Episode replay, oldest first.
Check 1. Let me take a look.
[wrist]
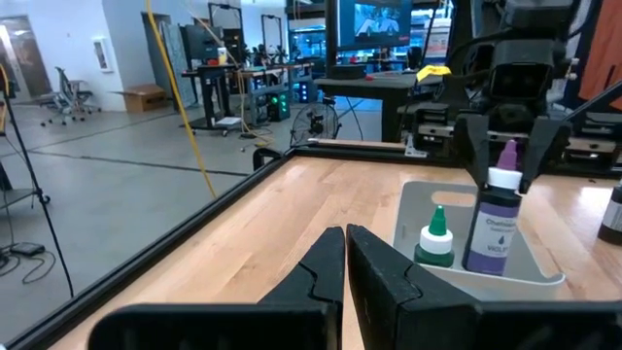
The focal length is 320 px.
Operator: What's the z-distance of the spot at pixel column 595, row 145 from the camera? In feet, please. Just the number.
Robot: 1.0
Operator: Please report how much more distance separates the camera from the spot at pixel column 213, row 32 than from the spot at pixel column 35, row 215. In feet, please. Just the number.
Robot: 5.2
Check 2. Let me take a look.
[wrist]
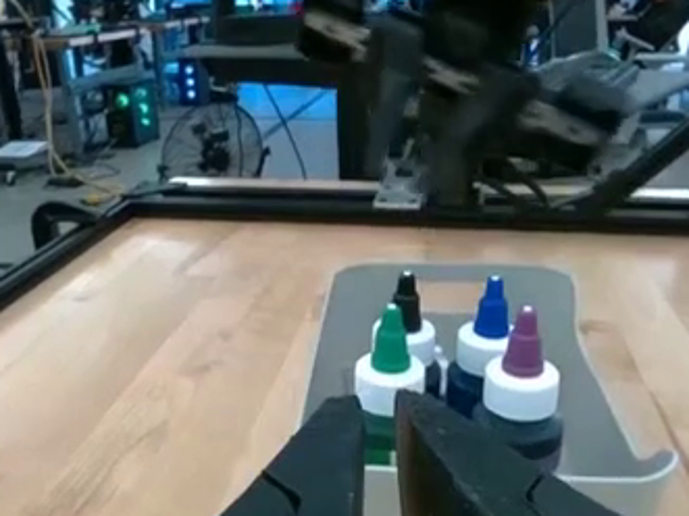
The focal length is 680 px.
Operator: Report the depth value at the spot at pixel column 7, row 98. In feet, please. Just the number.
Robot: 12.9
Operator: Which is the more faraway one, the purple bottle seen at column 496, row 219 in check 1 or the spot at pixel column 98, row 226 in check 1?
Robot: spot at pixel column 98, row 226 in check 1
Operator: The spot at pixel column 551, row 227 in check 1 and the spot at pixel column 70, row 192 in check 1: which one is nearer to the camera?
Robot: spot at pixel column 551, row 227 in check 1
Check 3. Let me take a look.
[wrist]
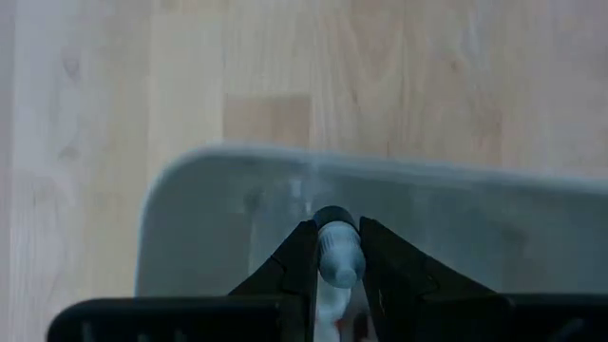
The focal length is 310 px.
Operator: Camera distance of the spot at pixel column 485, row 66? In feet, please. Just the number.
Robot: 0.4
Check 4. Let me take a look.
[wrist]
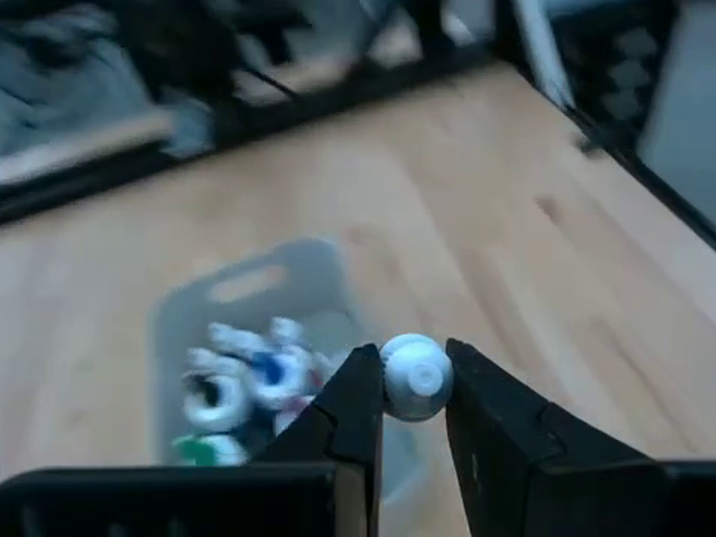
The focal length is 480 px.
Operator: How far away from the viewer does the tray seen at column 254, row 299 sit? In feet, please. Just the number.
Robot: 1.2
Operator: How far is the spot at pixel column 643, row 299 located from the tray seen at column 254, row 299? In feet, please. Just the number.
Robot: 1.0
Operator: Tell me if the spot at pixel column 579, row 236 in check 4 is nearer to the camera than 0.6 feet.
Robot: no
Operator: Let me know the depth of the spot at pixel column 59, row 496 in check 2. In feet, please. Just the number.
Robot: 1.1
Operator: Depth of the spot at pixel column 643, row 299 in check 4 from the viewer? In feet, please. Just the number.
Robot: 1.2
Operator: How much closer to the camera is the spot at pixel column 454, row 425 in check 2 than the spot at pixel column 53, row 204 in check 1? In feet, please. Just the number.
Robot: 7.7
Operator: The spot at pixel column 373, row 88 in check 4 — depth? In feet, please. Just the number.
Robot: 2.0
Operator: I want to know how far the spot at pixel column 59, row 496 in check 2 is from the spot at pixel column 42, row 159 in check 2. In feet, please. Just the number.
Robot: 12.8
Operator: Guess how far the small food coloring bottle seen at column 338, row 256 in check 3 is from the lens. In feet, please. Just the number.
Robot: 0.3
